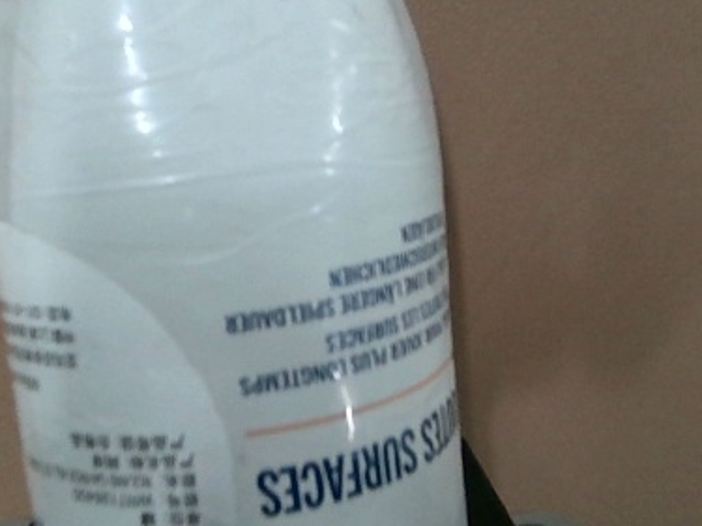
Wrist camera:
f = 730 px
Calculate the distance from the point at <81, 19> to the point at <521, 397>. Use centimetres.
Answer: roughly 12.7 cm
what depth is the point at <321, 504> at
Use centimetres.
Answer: roughly 10.2 cm
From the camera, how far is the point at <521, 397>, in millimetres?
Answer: roughly 174 mm
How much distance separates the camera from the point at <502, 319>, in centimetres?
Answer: roughly 17.0 cm
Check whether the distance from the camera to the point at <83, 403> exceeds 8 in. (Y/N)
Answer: N
